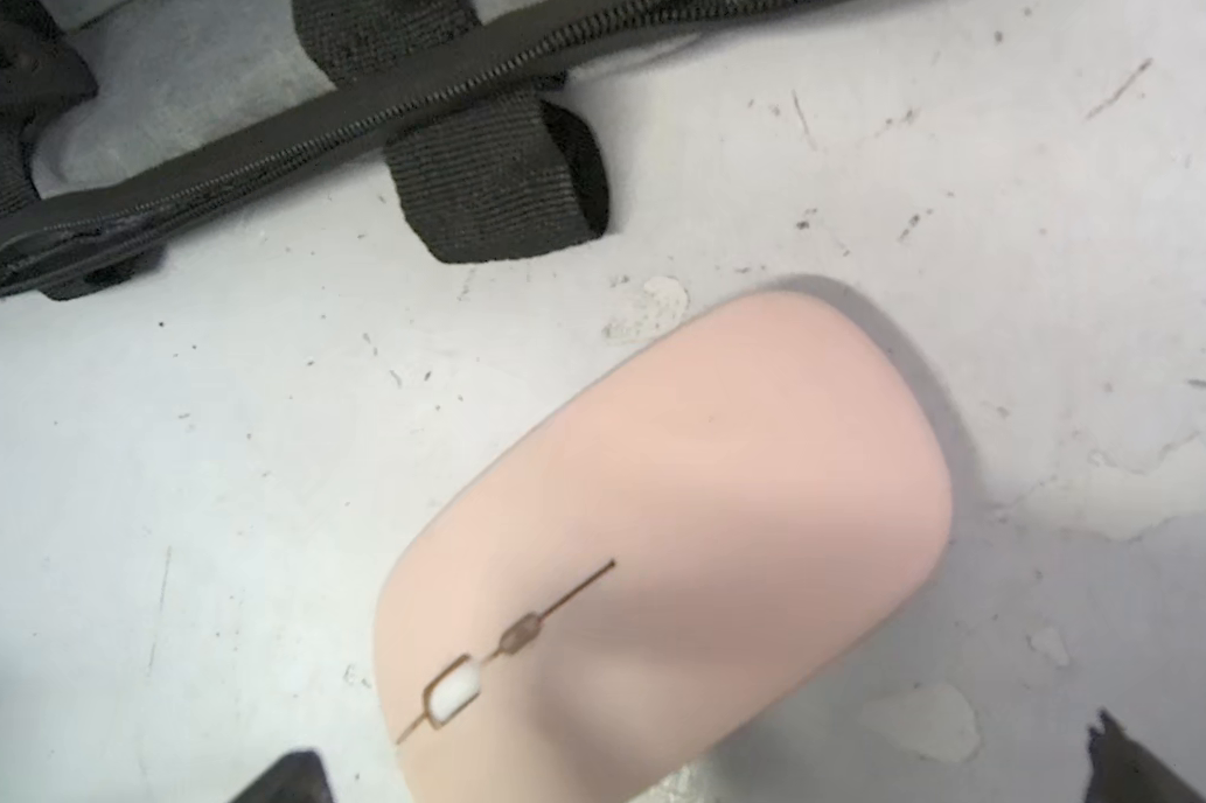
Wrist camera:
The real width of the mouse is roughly 2.3in.
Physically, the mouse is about 4.2in in length.
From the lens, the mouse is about 5.1in away.
